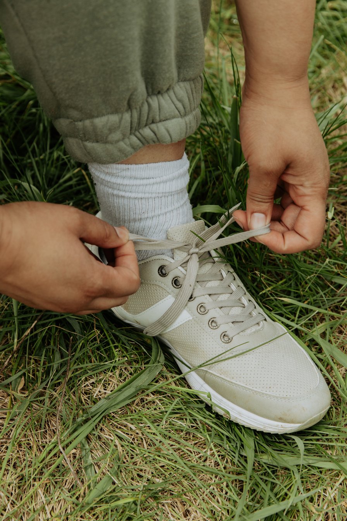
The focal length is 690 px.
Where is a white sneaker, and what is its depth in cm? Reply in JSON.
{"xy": [223, 333], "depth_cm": 64.1}
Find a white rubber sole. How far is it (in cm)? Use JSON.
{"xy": [225, 403], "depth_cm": 63.4}
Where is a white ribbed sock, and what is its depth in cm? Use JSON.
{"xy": [144, 197], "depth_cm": 60.9}
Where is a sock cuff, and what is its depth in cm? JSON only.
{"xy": [141, 169], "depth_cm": 59.6}
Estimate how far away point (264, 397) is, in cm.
62.3
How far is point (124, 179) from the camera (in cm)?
59.8
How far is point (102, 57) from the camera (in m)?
0.516
